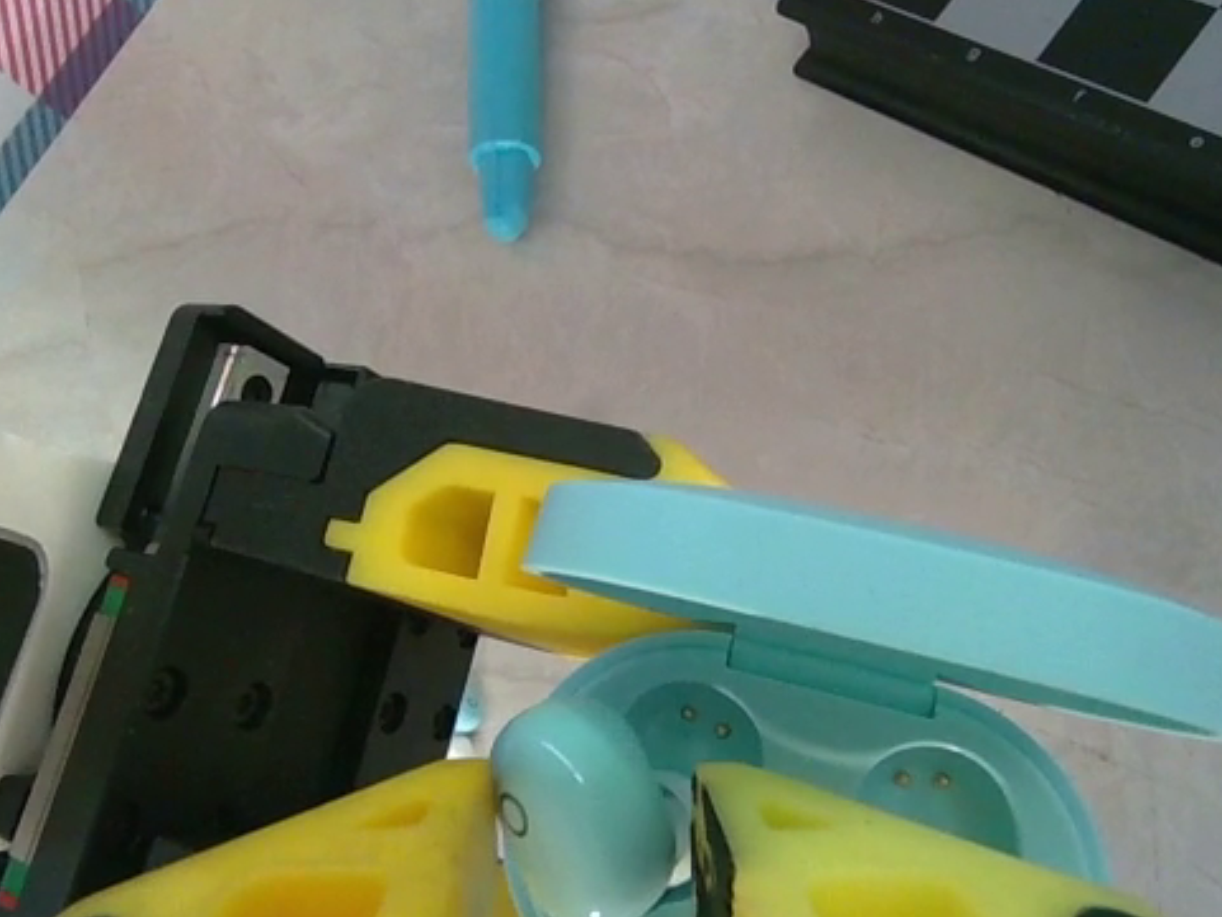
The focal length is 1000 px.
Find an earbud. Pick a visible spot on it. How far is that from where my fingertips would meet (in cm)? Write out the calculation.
Where the fingertips would meet: pixel (593, 814), depth ≈ 9.3 cm
Earbud: pixel (585, 814), depth ≈ 8.7 cm
Ahead = object depth − fingertip depth = 8.7 − 9.3 = -0.6 cm
Right of the fingertips ≈ -0.1 cm
Down from the fingertips ≈ -0.2 cm
Total distance = √(ahead² + right² + down²) = √((-0.6)² + (-0.1)² + (-0.2)²) = 0.6 cm
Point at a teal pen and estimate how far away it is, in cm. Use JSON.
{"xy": [496, 67], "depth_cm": 44.4}
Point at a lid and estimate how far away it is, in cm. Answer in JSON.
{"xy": [839, 588], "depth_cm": 7.2}
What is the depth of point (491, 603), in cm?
10.1
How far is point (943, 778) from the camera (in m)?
0.097
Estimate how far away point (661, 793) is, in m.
0.093
